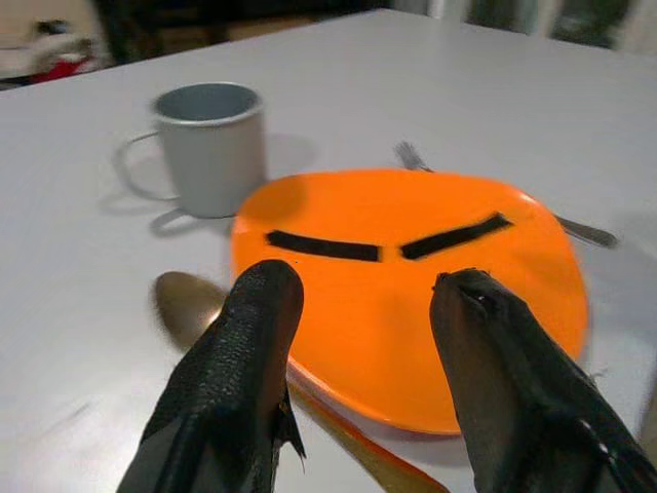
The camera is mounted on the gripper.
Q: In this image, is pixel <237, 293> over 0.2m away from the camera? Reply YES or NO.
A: NO
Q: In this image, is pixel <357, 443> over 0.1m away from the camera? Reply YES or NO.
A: YES
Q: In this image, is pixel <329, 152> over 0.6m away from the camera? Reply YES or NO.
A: NO
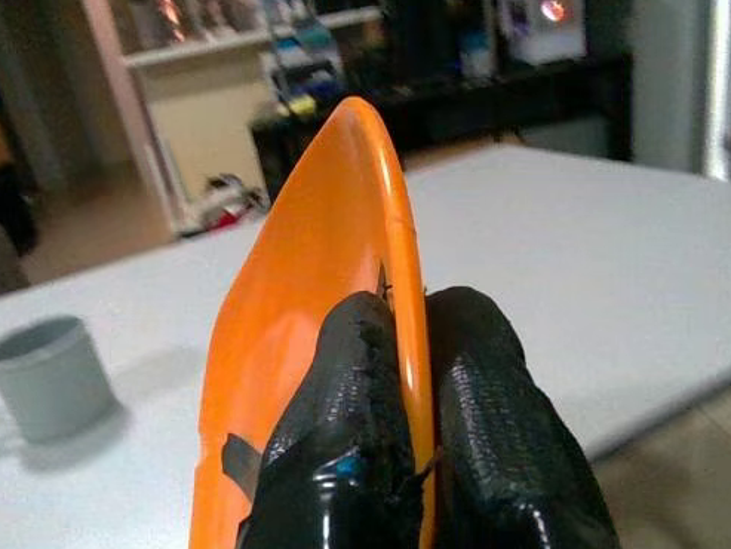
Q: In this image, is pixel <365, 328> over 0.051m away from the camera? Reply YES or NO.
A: YES
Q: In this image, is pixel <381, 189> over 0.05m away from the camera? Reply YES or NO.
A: YES
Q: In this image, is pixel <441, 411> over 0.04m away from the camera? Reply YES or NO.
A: YES
